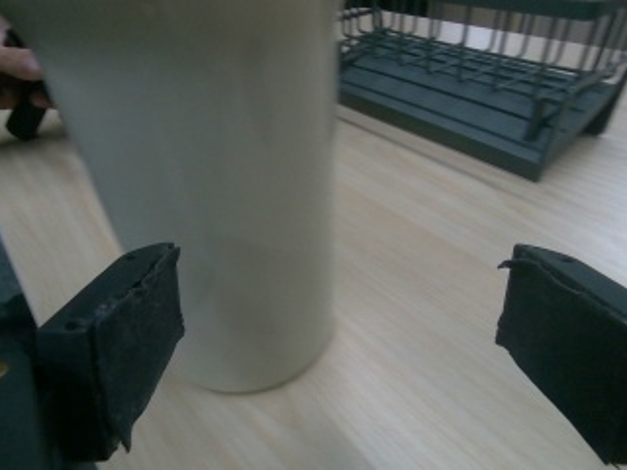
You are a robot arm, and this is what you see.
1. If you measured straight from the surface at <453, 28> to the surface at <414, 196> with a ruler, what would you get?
My estimate is 0.405m.
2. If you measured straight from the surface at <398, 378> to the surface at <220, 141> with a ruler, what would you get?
My estimate is 0.119m.
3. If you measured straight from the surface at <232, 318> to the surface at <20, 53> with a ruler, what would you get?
My estimate is 0.272m.
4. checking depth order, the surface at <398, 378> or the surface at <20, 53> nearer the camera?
Looks like the surface at <398, 378>.
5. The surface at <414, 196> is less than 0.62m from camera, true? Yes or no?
Yes
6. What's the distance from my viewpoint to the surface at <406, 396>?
Somewhere near 0.165m.
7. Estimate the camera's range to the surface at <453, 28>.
The surface at <453, 28> sits about 0.563m away.
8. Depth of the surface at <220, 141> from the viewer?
It's roughly 0.103m from the lens.
